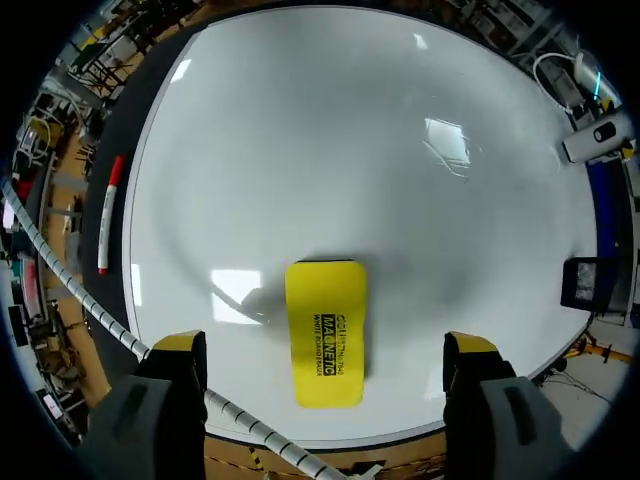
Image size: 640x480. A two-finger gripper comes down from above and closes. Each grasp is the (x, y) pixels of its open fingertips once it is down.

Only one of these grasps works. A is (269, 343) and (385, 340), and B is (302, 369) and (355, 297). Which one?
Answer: A

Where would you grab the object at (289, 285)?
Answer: [[279, 335], [375, 334]]

